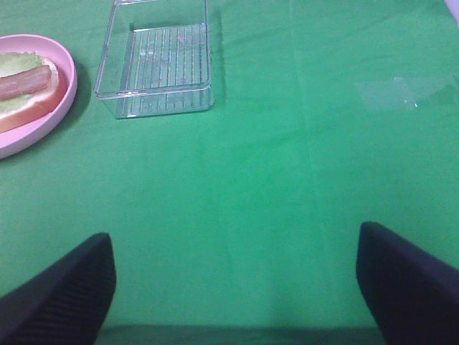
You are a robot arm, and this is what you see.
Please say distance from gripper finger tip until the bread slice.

approx. 40.4 centimeters

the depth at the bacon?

approx. 44.7 centimeters

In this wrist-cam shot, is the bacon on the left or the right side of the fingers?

left

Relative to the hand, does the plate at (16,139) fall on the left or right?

left

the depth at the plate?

approx. 39.7 centimeters

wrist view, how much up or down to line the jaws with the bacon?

up: 0.3 centimeters

